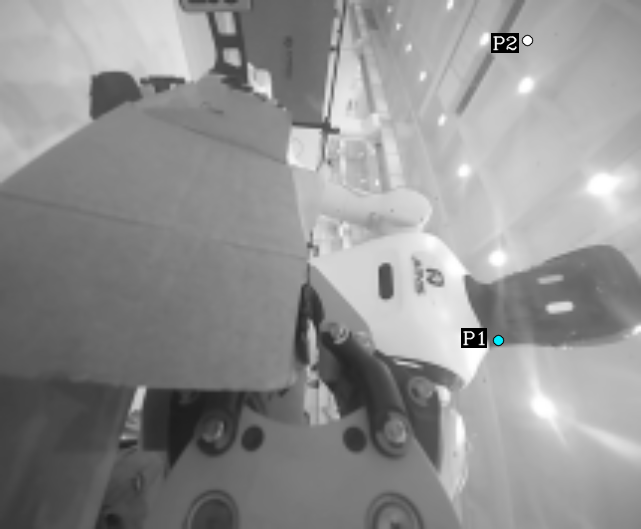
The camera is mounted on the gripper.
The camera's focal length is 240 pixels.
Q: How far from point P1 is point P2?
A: Approx. 4.78 m.
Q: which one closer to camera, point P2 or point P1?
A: Point P1.
